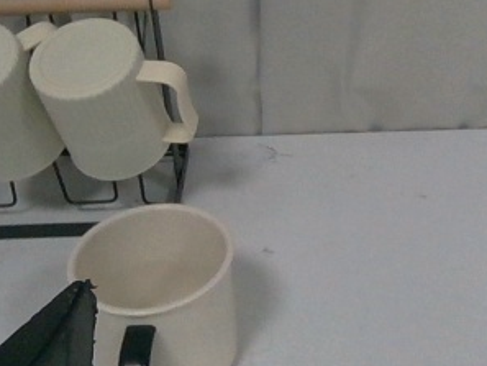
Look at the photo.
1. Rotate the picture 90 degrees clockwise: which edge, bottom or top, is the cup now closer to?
Top.
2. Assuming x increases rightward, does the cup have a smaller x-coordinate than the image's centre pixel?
Yes.
